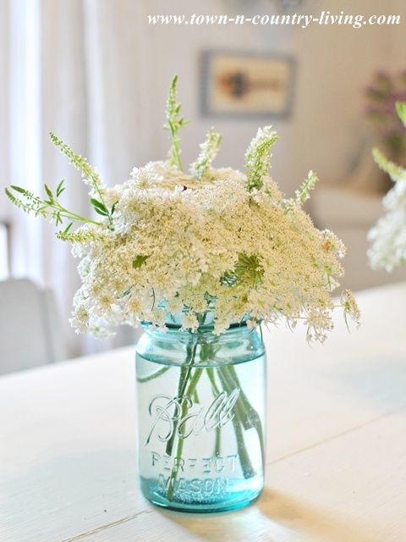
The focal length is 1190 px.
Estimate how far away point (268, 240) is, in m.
0.843
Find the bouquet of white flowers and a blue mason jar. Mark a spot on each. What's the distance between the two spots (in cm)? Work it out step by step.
Bouquet of white flowers: at (200, 301), depth ≈ 82.2 cm
Blue mason jar: at (200, 417), depth ≈ 86.8 cm
Difference in the image plane ≈ 8.6 cm
Depth difference = 86.8 − 82.2 = 4.6 cm
Total distance = √(difference in the image plane² + depth difference²) = √(8.6² + 4.6²) = 9.8 cm
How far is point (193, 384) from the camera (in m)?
0.871
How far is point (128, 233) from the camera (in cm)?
83.7
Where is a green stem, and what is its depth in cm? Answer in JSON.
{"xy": [180, 436], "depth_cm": 87.6}
